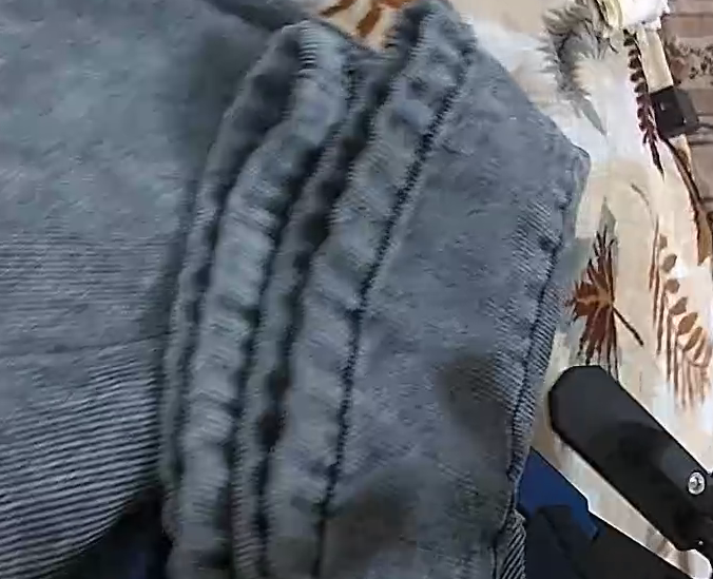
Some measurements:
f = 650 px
* **farther one between point (236, 147) and point (156, 371):** Point (236, 147).
* **point (641, 421) observed depth:** 137 mm.
* **closest between point (173, 335) and point (565, 483):** Point (173, 335).
* **point (73, 497) depth estimate:** 99 mm.
* **point (561, 524) depth estimate:** 103 mm.
